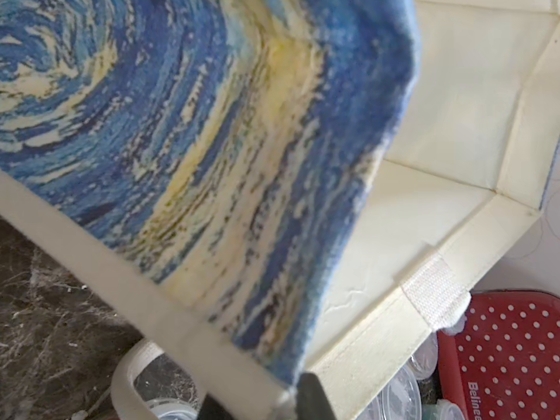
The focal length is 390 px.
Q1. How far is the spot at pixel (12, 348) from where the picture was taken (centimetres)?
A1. The depth is 21.9cm.

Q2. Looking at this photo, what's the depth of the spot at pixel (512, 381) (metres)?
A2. Roughly 0.524m.

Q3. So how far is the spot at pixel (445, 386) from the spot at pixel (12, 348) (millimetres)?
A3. ~531mm

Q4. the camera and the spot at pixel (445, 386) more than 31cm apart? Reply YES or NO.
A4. YES

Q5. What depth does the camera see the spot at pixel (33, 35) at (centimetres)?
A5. It's about 16.9cm away.

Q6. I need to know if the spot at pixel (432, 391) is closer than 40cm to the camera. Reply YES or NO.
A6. NO

